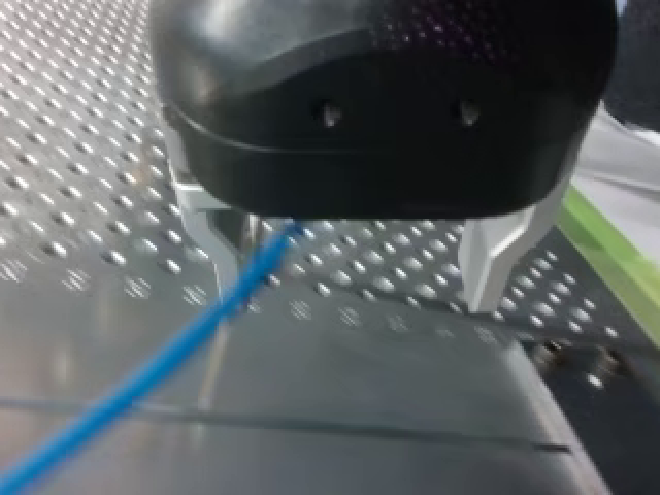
Estimate the distance between the camera and pixel (x=568, y=345).
=> about 264 mm
What's the spatial distance between pixel (x=234, y=359) and pixel (x=95, y=401)?
=> about 46 mm
Between pixel (x=85, y=427) and pixel (x=388, y=384), which is further from where the shot was taken?
=> pixel (x=388, y=384)
